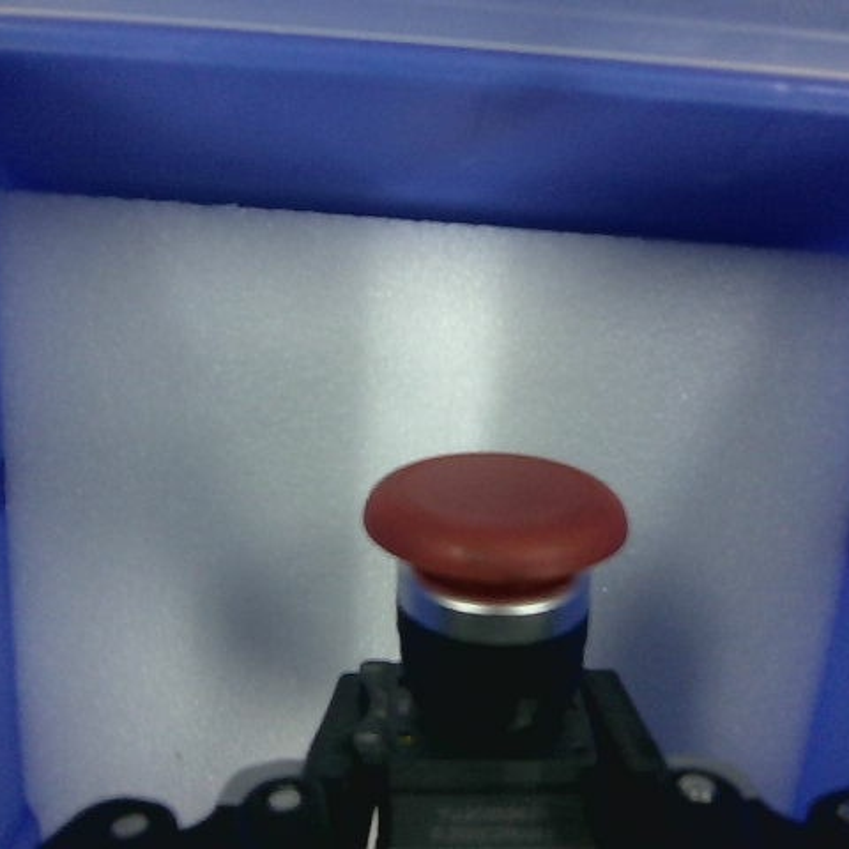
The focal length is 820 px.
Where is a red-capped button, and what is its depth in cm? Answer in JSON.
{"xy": [490, 526], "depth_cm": 12.9}
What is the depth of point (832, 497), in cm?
17.1
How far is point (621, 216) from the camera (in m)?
0.159
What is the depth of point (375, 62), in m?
0.118
